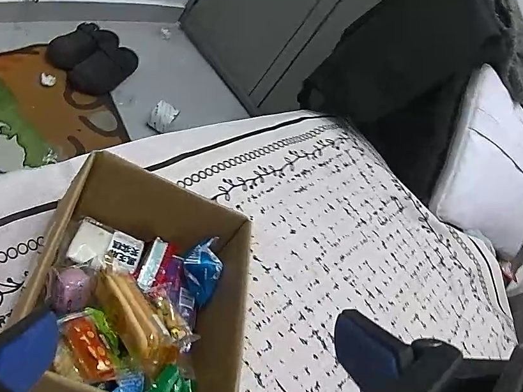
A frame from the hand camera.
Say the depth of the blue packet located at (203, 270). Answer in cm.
~39.8 cm.
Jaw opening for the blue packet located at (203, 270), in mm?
~34 mm.
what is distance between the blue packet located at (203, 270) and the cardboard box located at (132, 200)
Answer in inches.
~3.4 in.
